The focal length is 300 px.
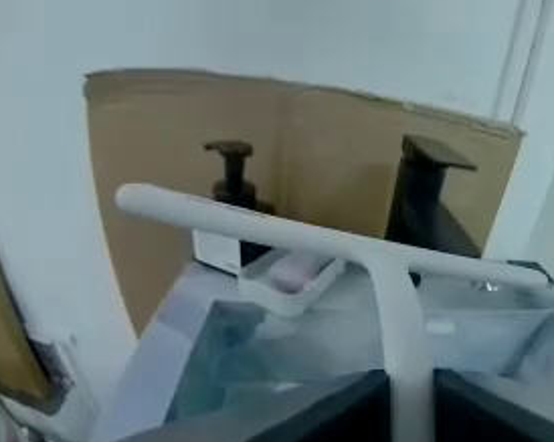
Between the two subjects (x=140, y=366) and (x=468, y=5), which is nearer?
(x=140, y=366)

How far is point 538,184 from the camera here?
335 millimetres

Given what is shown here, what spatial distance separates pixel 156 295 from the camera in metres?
0.539

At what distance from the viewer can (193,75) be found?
38.1 cm

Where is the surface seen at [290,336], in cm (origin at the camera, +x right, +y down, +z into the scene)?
(1.0, 12.6, 33.3)

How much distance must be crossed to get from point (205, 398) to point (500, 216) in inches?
17.62

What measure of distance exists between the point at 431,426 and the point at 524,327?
325mm

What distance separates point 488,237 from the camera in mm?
378

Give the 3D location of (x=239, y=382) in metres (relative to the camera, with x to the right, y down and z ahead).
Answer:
(-0.056, 0.199, 0.376)

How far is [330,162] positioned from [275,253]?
0.132 meters

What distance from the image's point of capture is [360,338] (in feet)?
1.050

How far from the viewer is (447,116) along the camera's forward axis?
0.325 metres

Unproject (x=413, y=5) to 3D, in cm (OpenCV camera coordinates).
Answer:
(14.4, -27.0, 30.2)

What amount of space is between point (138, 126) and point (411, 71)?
14.27 inches

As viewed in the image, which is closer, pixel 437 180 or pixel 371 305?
pixel 437 180

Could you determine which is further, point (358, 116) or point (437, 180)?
point (358, 116)

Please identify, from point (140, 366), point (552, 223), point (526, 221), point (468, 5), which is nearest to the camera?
point (140, 366)

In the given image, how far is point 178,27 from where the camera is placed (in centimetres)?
37.1

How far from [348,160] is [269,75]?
0.146 meters

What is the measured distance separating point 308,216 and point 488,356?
1.015 ft

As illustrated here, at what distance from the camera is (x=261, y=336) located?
340mm

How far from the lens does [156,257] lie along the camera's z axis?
0.503 m

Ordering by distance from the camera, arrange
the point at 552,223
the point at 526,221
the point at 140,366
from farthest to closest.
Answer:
the point at 552,223
the point at 526,221
the point at 140,366
